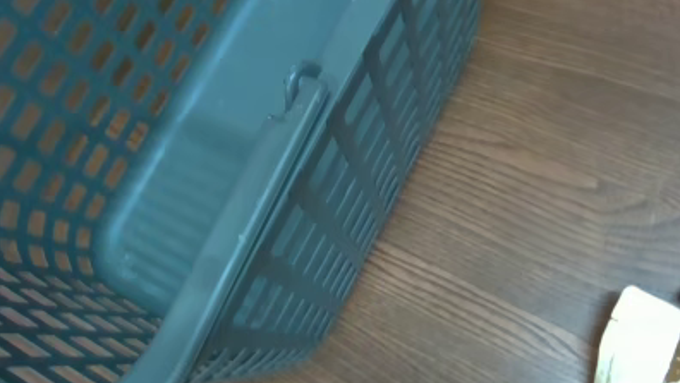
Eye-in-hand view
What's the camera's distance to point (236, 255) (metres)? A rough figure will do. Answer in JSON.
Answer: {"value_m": 0.19}
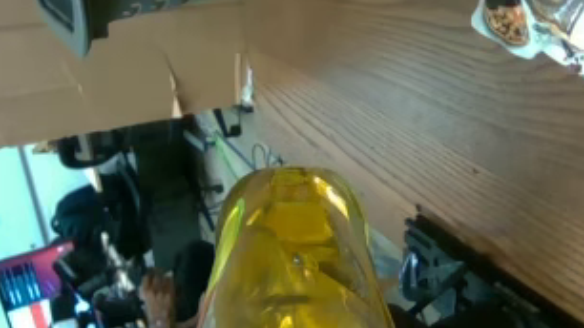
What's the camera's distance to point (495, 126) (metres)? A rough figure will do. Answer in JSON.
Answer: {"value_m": 0.49}
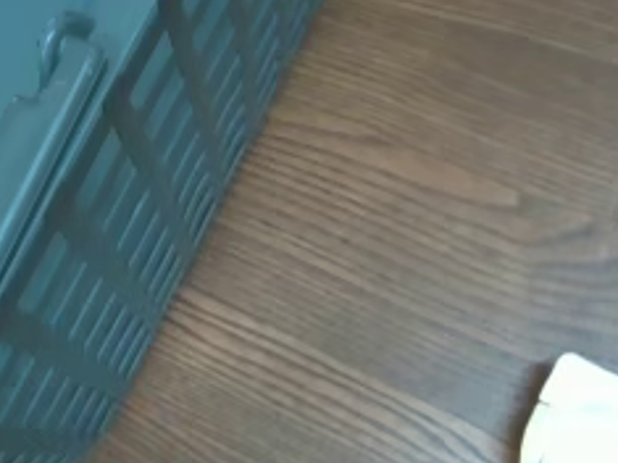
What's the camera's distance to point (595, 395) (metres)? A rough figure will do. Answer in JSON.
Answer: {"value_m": 0.39}
